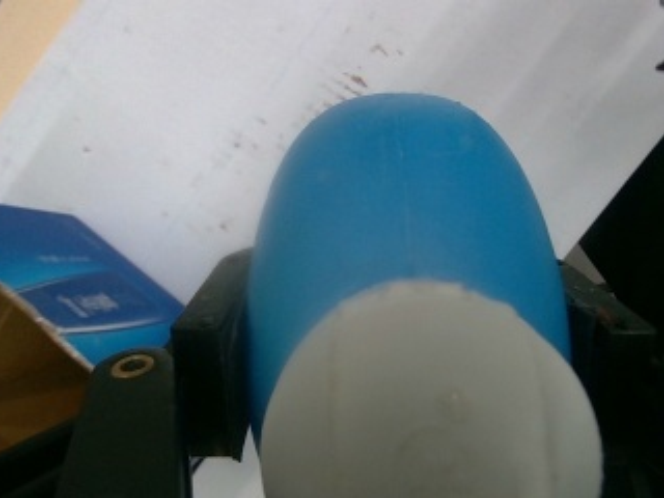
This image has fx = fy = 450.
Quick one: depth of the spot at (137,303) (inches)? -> Approximately 14.4 inches
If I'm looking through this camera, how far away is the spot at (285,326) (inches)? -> Approximately 2.8 inches
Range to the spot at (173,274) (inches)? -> Approximately 16.9 inches
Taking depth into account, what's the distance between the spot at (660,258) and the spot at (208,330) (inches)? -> Approximately 22.0 inches
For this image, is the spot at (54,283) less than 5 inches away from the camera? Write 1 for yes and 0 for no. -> 0
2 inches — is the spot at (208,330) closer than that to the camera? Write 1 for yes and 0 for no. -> 0
